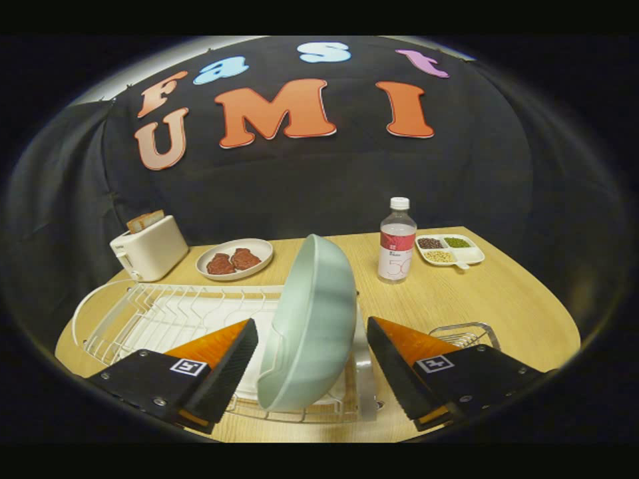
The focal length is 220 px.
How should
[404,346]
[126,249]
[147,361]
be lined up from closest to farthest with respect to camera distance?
[147,361] < [404,346] < [126,249]

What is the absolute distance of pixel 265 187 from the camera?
1.974 ft

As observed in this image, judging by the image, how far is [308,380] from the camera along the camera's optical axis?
0.278 ft

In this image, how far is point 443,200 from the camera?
60.4 centimetres

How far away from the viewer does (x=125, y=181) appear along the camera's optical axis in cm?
55.7

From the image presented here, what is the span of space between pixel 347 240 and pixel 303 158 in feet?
0.93

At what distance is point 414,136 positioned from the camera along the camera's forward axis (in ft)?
1.69

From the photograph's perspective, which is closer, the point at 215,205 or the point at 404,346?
the point at 404,346

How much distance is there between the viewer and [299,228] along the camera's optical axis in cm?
66.1

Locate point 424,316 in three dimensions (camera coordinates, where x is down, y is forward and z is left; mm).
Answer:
(131, 286, -163)

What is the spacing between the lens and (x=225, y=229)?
66.3 centimetres

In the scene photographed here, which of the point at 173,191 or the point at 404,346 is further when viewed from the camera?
the point at 173,191

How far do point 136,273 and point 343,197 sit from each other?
0.61 metres

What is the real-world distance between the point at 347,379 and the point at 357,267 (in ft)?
0.88

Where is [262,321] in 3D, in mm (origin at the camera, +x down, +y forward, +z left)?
(146, 308, 87)

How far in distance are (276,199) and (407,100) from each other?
52.5 cm

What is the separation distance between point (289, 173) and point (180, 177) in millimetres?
365

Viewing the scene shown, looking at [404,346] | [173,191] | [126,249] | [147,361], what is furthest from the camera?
[173,191]

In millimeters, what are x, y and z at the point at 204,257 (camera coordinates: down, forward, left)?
(51, 496, 290)

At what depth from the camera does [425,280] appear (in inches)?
14.62

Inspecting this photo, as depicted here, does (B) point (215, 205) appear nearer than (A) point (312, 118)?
No

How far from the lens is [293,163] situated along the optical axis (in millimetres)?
567

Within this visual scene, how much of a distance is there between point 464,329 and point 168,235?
27.54 inches
